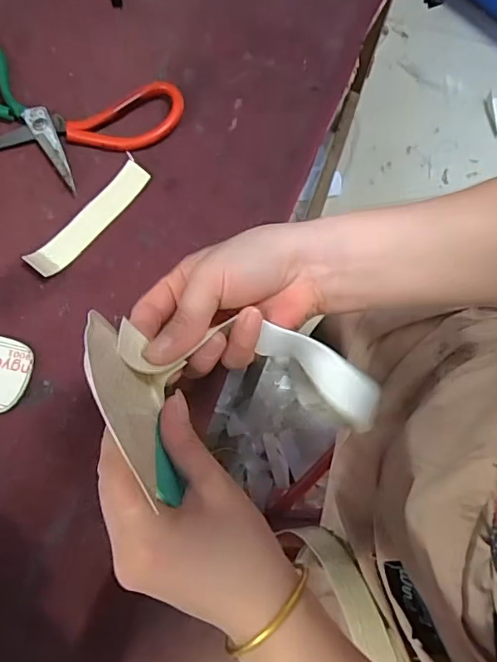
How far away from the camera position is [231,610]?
0.23 metres

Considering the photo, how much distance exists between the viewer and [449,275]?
0.29 m

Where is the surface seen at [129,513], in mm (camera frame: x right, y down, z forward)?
(-54, 83, 224)

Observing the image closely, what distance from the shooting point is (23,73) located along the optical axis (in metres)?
0.46

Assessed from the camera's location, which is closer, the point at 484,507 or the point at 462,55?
the point at 484,507

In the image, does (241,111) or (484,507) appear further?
(241,111)

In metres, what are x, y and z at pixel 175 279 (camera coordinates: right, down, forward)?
(-0.045, -0.031, 0.305)

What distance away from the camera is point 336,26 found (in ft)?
1.62

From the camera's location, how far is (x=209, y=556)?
22.5 cm

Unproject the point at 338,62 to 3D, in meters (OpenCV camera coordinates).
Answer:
(0.084, -0.250, 0.478)

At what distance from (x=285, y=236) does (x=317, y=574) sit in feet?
0.92

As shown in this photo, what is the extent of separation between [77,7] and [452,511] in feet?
1.77

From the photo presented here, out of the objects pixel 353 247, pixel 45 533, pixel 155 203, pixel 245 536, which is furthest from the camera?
pixel 155 203

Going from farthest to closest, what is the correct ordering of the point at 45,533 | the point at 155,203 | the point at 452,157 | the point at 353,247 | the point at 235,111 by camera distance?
the point at 452,157 > the point at 235,111 > the point at 155,203 > the point at 45,533 > the point at 353,247

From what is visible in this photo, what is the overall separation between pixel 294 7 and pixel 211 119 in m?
0.16

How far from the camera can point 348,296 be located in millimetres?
291

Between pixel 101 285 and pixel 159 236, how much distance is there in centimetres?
6.0

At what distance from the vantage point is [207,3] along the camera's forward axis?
491mm

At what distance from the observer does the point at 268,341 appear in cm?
29.8

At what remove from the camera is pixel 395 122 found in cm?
130.8

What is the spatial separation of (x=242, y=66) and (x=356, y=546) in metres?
0.43

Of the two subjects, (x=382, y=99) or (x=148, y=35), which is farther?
(x=382, y=99)
